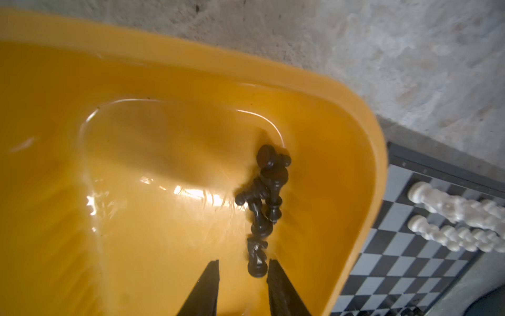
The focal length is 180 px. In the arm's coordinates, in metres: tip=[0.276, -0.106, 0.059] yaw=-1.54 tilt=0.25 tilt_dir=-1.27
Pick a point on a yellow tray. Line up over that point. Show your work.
Yellow tray: at (139, 119)
Spot straight below the gripper: (226, 210)
Error right in the image ≈ -0.048 m
Error up in the image ≈ 0.068 m
Image right, in the arm's axes = (cos(yaw), sin(yaw)) = (cos(-1.54), sin(-1.54)) = (0.031, -1.000)
Image up, in the arm's axes = (-sin(yaw), cos(yaw)) = (1.000, 0.031)
Move = error right * image right + error up * image up = -0.048 * (0.031, -1.000) + 0.068 * (1.000, 0.031) = (0.067, 0.050) m
New position = tip + move = (0.276, -0.106) + (0.067, 0.050) = (0.343, -0.056) m
Distance to move = sqrt(0.067^2 + 0.050^2) = 0.084 m
Lined up before moving (within 0.02 m)? 0.084 >= 0.02, so no
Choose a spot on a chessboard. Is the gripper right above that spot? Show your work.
Chessboard: at (405, 271)
Spot straight below the gripper: (226, 210)
Error right in the image ≈ 0.202 m
Error up in the image ≈ -0.097 m
Image right, in the arm's axes = (cos(yaw), sin(yaw)) = (cos(-1.54), sin(-1.54)) = (0.031, -1.000)
Image up, in the arm's axes = (-sin(yaw), cos(yaw)) = (1.000, 0.031)
Move = error right * image right + error up * image up = 0.202 * (0.031, -1.000) + (-0.097) * (1.000, 0.031) = (-0.091, -0.205) m
New position = tip + move = (0.276, -0.106) + (-0.091, -0.205) = (0.185, -0.311) m
Distance to move = sqrt((-0.091)^2 + (-0.205)^2) = 0.224 m
Lined up (within 0.02 m)? 0.224 >= 0.02, so no
